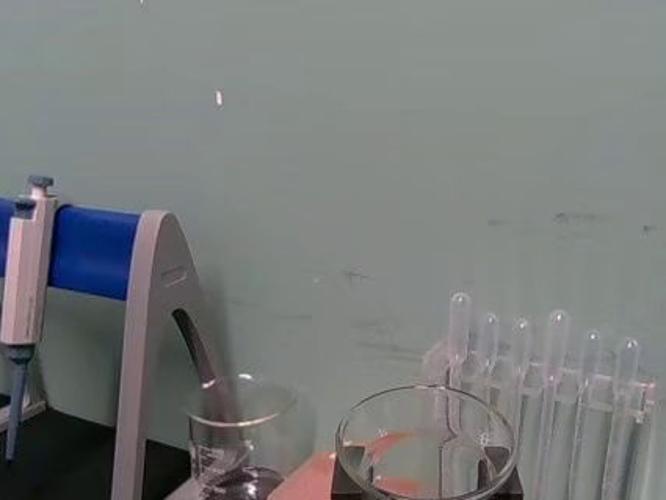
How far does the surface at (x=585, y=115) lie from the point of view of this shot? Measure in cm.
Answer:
about 40.4cm
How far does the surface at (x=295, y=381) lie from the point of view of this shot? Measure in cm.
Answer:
about 57.5cm
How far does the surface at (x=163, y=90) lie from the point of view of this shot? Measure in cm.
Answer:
about 57.2cm
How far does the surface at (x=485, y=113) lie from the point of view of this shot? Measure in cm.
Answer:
about 43.7cm
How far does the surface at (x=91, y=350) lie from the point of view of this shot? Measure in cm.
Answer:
about 70.1cm
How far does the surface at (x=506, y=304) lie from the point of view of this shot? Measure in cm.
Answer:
about 45.9cm
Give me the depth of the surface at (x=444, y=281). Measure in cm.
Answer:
about 48.0cm
